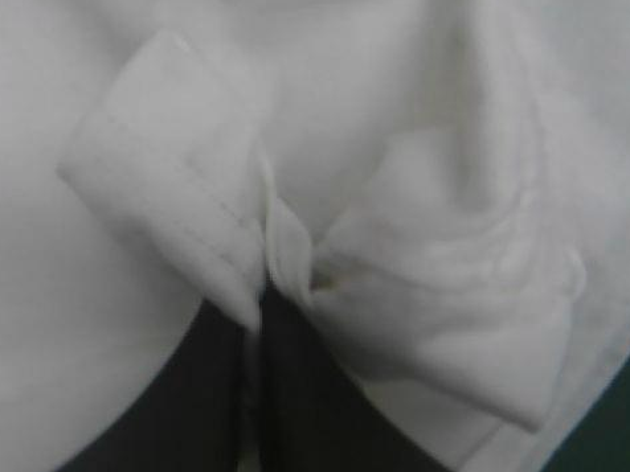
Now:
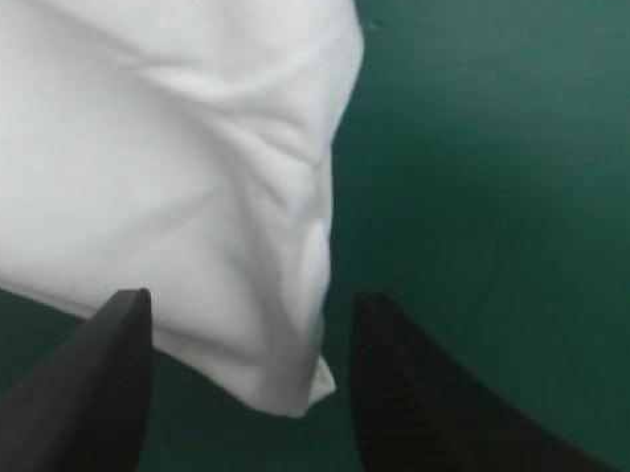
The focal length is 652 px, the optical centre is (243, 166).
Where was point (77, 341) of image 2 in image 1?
on the gripper
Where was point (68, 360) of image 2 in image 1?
on the gripper
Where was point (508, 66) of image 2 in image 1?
out of view
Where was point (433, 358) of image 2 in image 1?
on the gripper
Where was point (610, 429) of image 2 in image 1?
out of view
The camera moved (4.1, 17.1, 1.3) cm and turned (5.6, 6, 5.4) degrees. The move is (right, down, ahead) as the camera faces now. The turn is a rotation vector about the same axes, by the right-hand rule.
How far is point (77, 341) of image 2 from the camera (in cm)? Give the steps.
Same point in image 1: it moves with the camera, so can't triangulate
Depth by eye ≈ 9.7 cm
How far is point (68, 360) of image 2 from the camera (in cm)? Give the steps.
Same point in image 1: it moves with the camera, so can't triangulate
Depth by eye ≈ 9.1 cm
